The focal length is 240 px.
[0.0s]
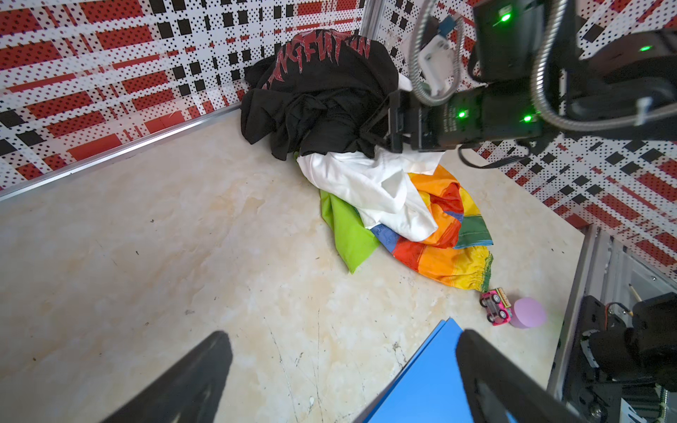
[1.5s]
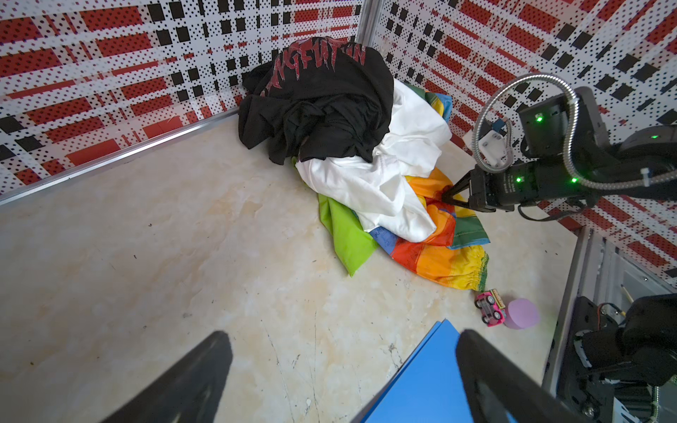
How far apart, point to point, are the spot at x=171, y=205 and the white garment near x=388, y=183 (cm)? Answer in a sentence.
It's about 35.1 centimeters.
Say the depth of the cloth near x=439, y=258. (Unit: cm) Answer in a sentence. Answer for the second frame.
I'd estimate 40.2 centimeters.
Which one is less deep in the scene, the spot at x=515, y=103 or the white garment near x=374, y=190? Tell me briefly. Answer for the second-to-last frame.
Going with the spot at x=515, y=103.
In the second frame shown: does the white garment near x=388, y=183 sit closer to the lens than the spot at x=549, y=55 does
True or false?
true
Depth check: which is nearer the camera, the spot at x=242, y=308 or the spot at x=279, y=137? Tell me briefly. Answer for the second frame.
Looks like the spot at x=242, y=308.
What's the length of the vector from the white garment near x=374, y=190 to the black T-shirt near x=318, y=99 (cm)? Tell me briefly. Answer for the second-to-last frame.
16.4 centimeters
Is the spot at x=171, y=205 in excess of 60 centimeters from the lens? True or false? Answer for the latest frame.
false
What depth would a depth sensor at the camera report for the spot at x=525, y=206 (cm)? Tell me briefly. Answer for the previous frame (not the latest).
About 53.9 centimeters from the camera.
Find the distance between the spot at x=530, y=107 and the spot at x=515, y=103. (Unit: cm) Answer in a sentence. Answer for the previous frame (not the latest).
I get 1.3 centimeters.
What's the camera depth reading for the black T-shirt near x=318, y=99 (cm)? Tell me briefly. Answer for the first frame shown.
Roughly 37.7 centimeters from the viewpoint.
